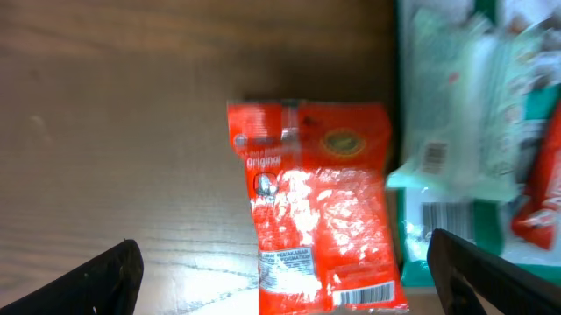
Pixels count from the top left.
Which is closest to the camera between the spot at pixel column 173, row 32 and the spot at pixel column 379, row 165?
Answer: the spot at pixel column 379, row 165
Okay, the spot at pixel column 135, row 246 versus the spot at pixel column 425, row 39: which one's closer to the camera?
Answer: the spot at pixel column 135, row 246
For this image, determine the depth of the spot at pixel column 363, row 256. Measure in m. No need to be exact.
Answer: 0.19 m
Is the spot at pixel column 50, row 232 out past 0.44 m from the camera?
Answer: no
Estimate the distance from the camera to the spot at pixel column 416, row 85. Measure in m. No need to be exact.
Answer: 0.20 m
